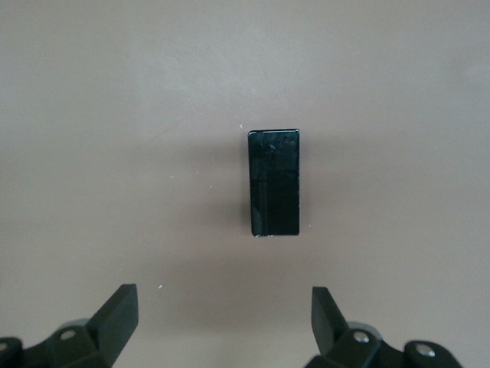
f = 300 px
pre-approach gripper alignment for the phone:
5.3 centimeters to the right / 3.3 centimeters up
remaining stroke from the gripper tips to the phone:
26.8 centimeters
